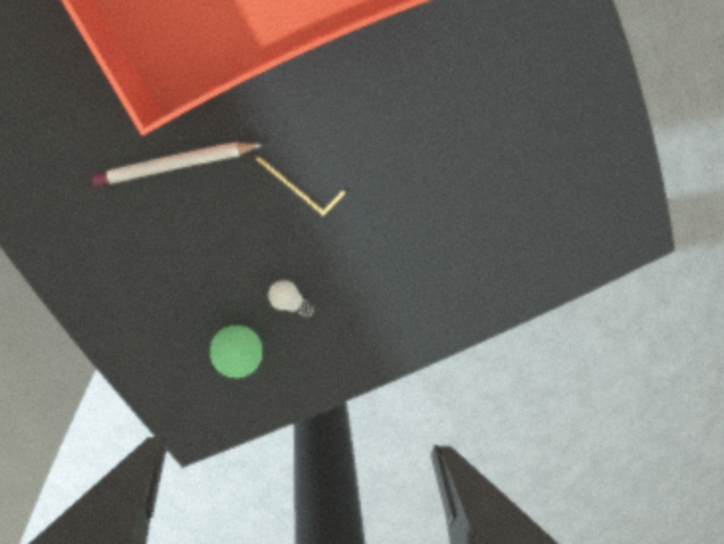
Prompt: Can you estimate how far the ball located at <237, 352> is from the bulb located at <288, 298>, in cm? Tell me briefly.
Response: Best guess: 5.8 cm.

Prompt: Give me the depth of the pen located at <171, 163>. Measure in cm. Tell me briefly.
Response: About 38.2 cm.

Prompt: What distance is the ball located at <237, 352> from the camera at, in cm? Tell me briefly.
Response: Close to 42.0 cm.

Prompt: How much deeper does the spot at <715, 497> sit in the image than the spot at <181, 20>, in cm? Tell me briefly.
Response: I'd say 149.4 cm.

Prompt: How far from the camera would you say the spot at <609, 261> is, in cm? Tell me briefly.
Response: Looks like 47.1 cm.

